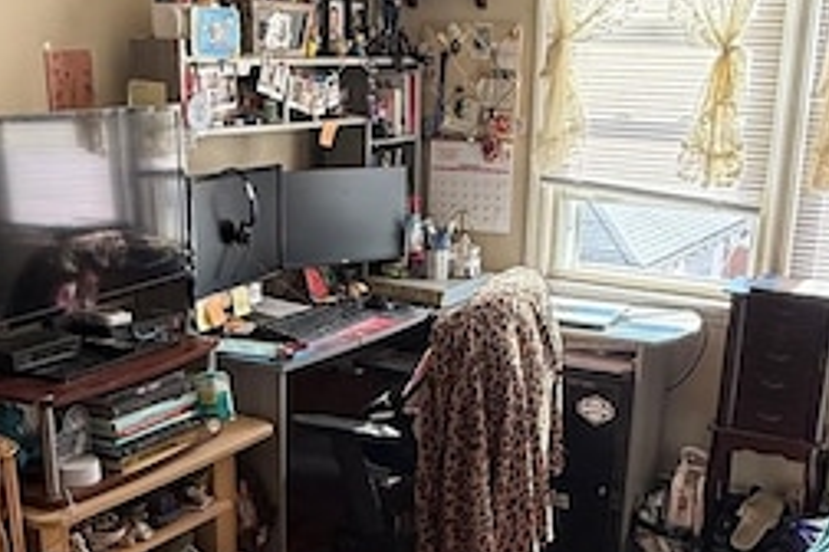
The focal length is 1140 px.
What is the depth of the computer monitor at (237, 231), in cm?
316.2
